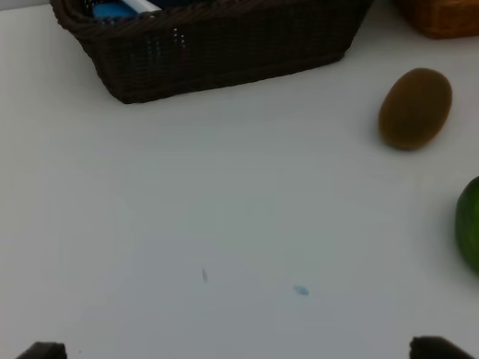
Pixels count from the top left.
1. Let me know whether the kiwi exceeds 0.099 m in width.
nope
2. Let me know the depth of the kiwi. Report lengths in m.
about 0.464 m
